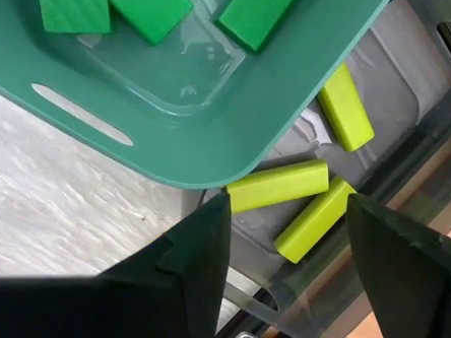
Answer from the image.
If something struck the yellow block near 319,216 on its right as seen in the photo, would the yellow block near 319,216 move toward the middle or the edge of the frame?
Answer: the middle
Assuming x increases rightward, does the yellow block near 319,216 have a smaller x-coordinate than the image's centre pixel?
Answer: no
